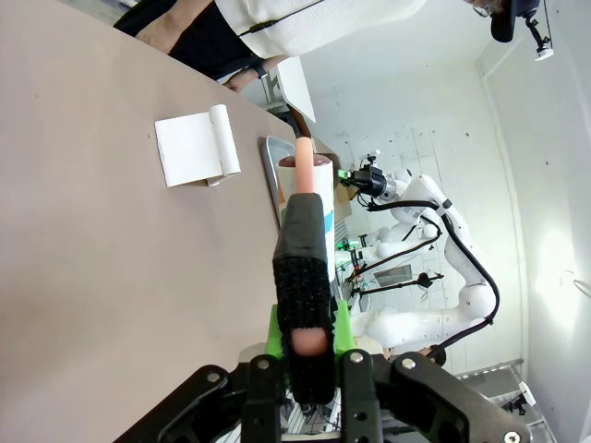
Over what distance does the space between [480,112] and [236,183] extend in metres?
4.254

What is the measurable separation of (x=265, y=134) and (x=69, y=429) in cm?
86.4

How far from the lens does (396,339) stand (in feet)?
3.311

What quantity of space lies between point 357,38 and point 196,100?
3.632 m

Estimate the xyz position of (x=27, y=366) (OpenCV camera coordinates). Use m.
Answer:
(-0.235, 0.110, 0.199)

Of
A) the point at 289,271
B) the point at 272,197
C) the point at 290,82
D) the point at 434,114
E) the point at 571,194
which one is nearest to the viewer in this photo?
the point at 289,271

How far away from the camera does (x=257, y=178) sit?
80.7 centimetres

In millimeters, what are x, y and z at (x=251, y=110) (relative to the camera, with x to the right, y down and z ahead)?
(-138, -350, 855)

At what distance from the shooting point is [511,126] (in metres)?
3.284

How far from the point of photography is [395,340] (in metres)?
1.010

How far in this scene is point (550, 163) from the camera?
2540 millimetres

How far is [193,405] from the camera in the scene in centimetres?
9.0

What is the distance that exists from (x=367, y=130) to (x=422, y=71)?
1183 mm

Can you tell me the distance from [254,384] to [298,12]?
0.758 m

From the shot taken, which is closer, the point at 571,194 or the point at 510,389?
the point at 571,194

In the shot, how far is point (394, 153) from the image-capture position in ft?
13.701

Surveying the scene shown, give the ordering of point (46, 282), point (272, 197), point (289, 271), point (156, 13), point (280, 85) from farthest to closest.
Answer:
point (280, 85)
point (272, 197)
point (156, 13)
point (46, 282)
point (289, 271)

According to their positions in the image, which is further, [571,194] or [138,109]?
[571,194]

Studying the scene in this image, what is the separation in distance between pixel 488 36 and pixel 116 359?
4.548 m

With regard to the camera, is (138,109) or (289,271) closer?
(289,271)

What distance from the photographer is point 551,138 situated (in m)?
2.421

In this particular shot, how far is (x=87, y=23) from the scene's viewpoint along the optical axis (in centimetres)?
30.7

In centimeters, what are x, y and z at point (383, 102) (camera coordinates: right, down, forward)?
(110.7, -185.4, 420.1)
